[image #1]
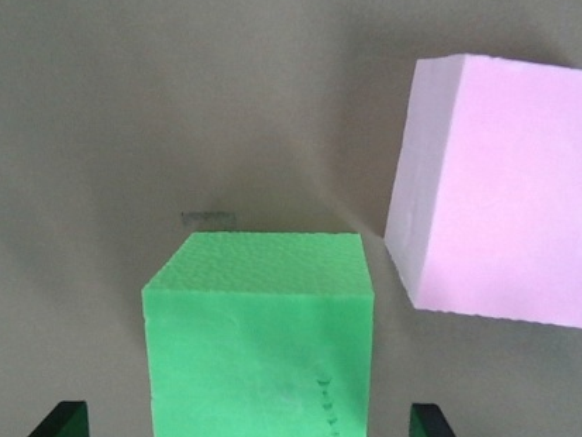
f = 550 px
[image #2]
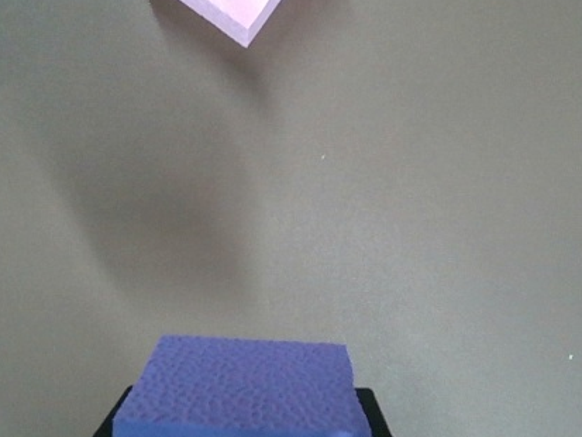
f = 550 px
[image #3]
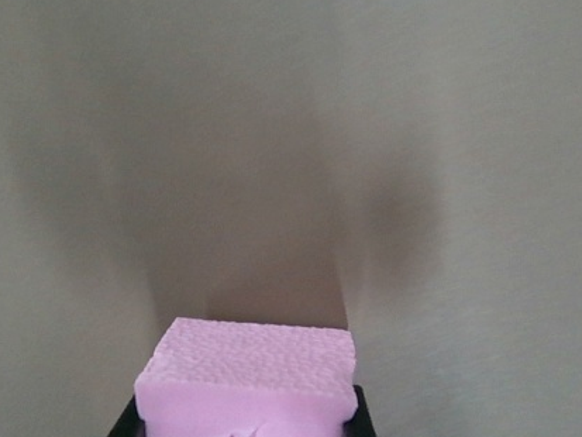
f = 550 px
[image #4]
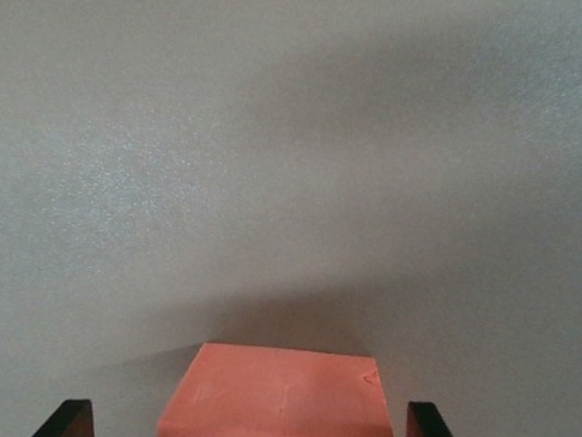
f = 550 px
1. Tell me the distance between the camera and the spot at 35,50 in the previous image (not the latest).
about 18.7cm
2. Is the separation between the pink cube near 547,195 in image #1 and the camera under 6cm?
no
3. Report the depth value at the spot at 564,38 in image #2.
about 26.4cm
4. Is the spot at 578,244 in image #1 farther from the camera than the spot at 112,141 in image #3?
no
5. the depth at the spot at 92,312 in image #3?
about 19.9cm
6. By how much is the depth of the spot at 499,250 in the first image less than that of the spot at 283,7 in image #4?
4.8cm
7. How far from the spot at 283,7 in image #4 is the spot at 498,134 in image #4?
about 8.2cm
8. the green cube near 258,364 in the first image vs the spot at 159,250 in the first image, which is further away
the spot at 159,250 in the first image
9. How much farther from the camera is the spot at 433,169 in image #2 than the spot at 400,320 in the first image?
7.1cm
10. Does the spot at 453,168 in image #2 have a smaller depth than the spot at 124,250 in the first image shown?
no
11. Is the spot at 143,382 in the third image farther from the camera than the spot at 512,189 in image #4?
no
